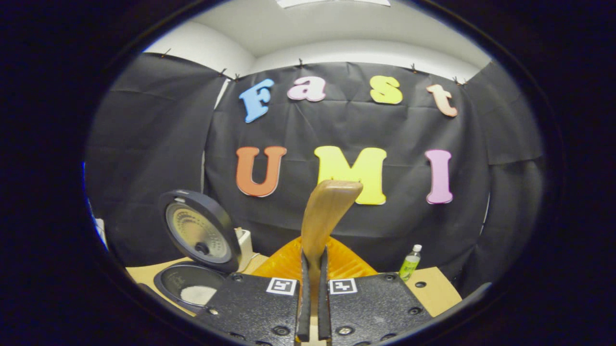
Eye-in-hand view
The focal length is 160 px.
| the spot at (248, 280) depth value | 6 centimeters. |
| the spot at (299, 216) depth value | 74 centimeters. |
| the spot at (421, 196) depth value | 60 centimeters. |
